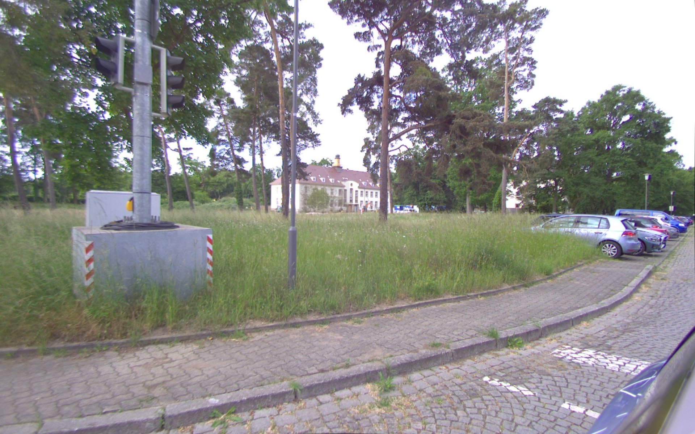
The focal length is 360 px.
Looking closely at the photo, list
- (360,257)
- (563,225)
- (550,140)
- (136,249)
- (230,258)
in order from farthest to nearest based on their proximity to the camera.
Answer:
(550,140) → (563,225) → (360,257) → (230,258) → (136,249)

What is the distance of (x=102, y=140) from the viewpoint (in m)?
14.1

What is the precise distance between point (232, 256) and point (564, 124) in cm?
6152

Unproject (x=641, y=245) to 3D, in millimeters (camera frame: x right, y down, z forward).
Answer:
(9786, 1043, 11790)

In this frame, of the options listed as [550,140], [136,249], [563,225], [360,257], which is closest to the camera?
[136,249]

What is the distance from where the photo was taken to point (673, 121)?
67789 millimetres

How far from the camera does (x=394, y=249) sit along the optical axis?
6841 mm

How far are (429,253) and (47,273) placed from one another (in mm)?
5673

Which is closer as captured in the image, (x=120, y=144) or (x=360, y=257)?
(x=360, y=257)

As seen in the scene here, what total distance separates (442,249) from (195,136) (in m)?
14.1

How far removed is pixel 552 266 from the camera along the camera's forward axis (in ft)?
25.9

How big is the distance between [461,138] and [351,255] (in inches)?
568

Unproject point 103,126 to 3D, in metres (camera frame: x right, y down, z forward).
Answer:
(-9.24, -3.21, 13.88)

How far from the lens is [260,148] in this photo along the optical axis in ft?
168

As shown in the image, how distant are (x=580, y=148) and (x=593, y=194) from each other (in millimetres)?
11722

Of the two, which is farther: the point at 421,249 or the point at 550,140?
the point at 550,140

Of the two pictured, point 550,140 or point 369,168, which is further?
point 369,168

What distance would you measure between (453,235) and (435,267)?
1.52 meters

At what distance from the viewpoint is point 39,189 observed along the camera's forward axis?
7882cm

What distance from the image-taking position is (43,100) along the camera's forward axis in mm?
7065

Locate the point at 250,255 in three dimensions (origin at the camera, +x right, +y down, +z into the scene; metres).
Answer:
(-1.58, 0.70, 6.16)

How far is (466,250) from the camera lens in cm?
683

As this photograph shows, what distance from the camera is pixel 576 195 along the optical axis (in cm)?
7870
